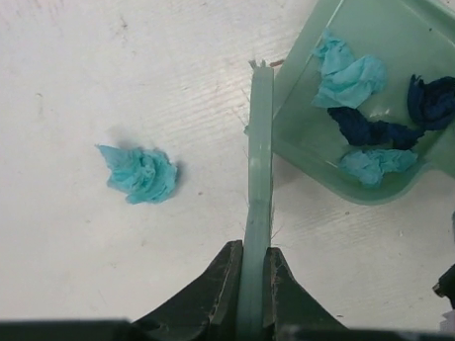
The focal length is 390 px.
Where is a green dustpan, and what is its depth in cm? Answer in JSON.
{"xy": [387, 19], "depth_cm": 27.9}
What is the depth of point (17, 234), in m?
0.366
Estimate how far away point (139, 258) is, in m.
0.358
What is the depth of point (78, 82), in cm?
31.9
